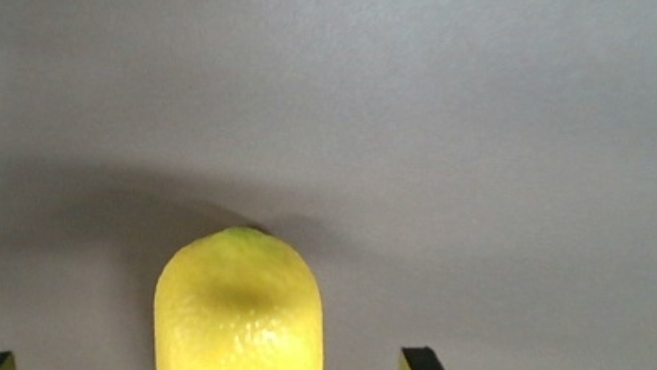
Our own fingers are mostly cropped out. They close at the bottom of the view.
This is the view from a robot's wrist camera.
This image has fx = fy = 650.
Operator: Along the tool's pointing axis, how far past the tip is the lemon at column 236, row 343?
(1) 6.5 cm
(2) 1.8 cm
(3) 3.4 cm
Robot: (3)
